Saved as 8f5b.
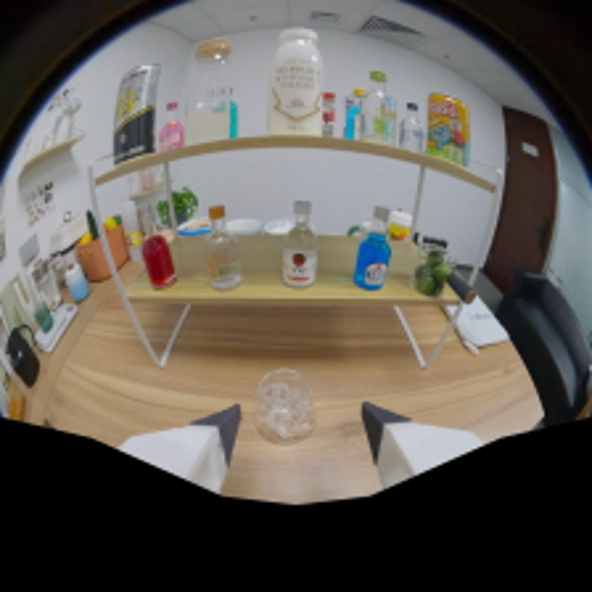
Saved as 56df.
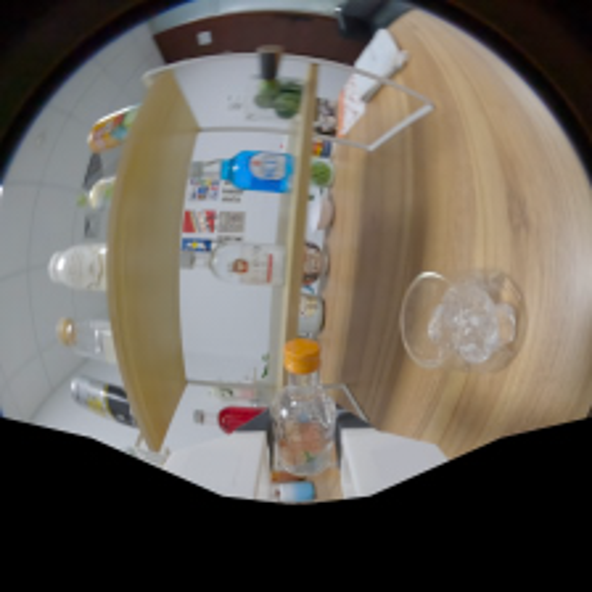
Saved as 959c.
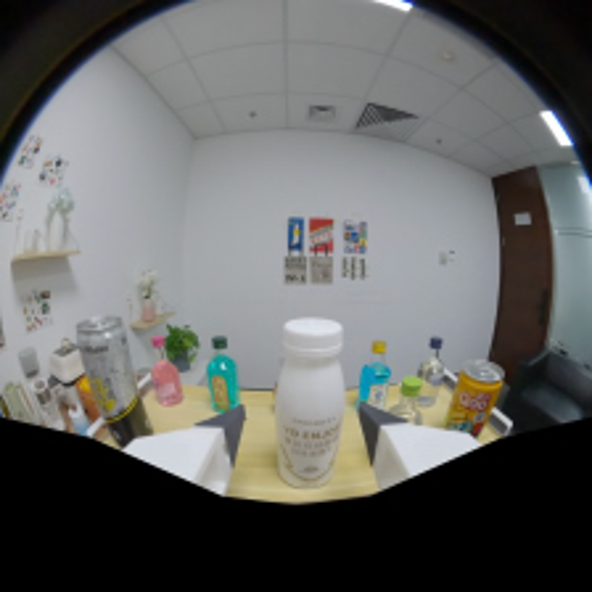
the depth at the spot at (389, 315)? 2017 millimeters
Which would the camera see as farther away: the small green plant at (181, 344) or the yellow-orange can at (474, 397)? the small green plant
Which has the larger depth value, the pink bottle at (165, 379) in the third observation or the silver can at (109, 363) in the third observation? the pink bottle
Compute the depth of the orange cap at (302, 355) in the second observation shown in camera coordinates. 92 millimeters
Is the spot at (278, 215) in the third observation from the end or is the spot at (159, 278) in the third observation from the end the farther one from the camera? the spot at (278, 215) in the third observation from the end
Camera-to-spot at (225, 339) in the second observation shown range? 2076 millimeters
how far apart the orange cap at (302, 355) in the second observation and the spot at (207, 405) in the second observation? 1551 millimeters
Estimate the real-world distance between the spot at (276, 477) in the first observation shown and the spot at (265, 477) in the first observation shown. 13 millimeters
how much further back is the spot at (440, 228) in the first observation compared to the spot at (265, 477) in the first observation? 1813 millimeters
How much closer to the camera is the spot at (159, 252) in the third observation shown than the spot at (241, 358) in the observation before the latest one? 597 millimeters
